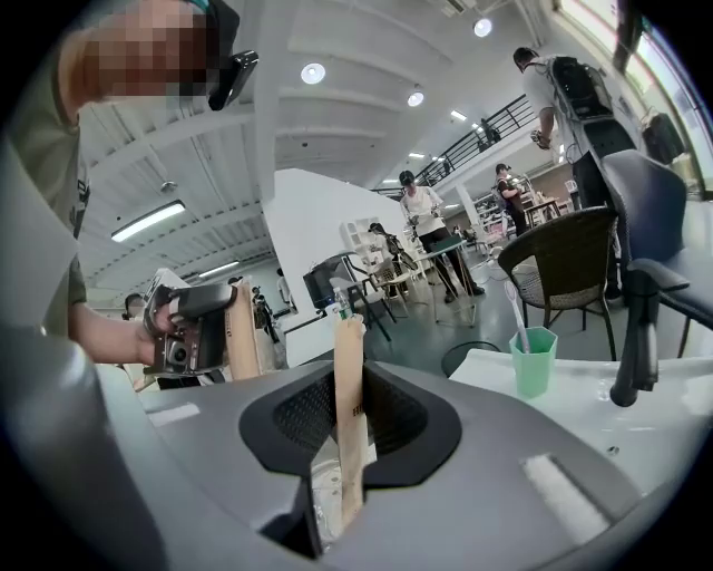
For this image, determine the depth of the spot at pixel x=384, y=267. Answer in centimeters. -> 252.8 cm
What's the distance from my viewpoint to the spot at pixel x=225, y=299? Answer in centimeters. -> 16.2 cm
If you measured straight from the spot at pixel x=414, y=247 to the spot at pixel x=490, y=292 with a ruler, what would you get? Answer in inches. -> 99.5 in
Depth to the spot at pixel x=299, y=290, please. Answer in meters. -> 2.528 m
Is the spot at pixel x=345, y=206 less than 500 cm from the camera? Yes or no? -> yes
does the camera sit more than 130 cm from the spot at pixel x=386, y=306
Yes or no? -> yes
